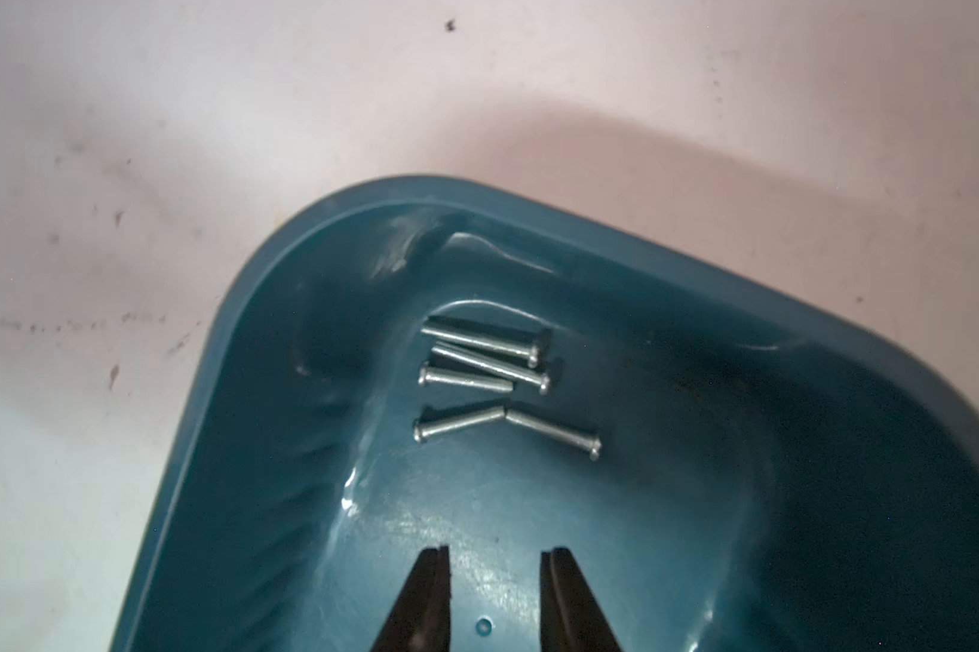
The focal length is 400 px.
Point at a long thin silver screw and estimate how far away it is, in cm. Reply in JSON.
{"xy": [588, 442], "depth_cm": 13.8}
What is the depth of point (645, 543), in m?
0.137
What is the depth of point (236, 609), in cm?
13.5
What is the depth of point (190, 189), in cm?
16.3
